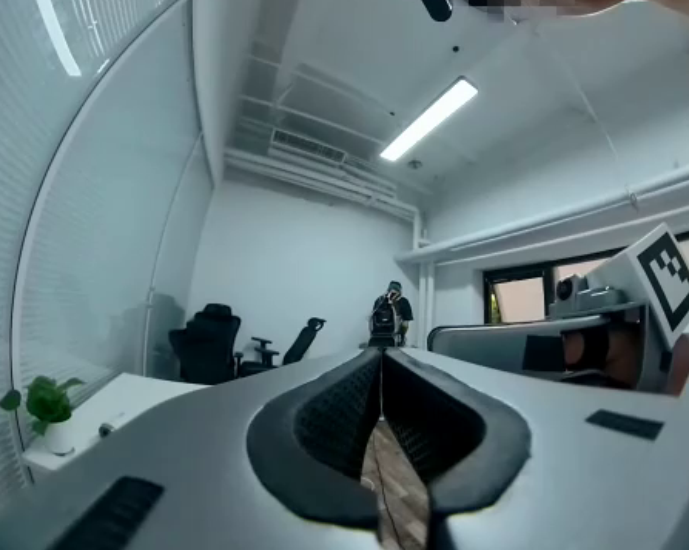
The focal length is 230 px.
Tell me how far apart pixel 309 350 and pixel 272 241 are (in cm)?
154.0

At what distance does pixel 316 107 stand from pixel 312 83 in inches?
13.14

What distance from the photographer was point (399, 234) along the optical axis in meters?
3.795

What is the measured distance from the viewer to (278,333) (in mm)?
2992

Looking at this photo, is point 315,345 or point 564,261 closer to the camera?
point 564,261

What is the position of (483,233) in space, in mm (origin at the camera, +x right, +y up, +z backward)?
(1470, 410, -2147)

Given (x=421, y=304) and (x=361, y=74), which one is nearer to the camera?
(x=361, y=74)

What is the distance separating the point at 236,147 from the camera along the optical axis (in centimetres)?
261.2

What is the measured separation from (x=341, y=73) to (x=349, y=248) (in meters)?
2.321

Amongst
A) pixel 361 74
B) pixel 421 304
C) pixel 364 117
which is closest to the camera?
pixel 361 74

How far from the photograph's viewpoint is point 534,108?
1.581m

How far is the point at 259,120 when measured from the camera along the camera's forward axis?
2.463 meters

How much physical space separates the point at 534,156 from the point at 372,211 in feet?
8.118

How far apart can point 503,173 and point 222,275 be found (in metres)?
3.759

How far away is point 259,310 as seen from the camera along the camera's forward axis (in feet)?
9.579

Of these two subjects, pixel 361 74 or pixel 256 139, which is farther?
pixel 256 139

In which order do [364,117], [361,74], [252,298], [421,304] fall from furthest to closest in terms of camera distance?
[421,304], [252,298], [364,117], [361,74]

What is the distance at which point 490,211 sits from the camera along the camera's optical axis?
2.471m

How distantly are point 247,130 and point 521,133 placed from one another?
3.527 m

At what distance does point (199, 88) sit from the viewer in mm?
1102

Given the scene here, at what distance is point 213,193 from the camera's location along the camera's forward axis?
2656mm

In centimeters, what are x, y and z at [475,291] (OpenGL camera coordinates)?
(177.2, -28.0, -286.5)

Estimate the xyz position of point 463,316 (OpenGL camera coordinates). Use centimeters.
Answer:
(162.1, -62.3, -296.1)
